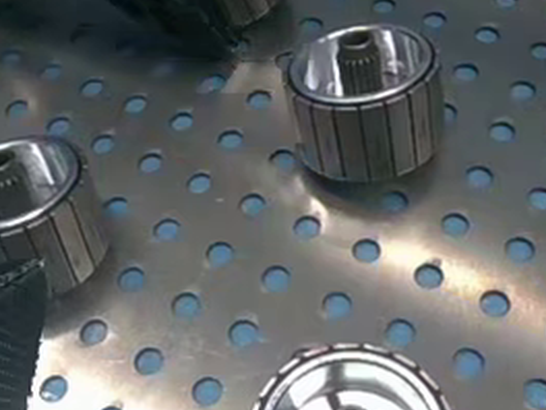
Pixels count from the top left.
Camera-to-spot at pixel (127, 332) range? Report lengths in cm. Approximately 19.2 centimeters.
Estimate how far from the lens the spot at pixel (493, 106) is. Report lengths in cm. Maybe 22.5 centimeters.
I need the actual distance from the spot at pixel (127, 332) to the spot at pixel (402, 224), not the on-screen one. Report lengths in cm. approx 7.2 centimeters
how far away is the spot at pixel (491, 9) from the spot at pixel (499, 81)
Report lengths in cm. ~2.9 centimeters
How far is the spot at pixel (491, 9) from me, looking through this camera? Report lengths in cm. Close to 24.6 centimeters.
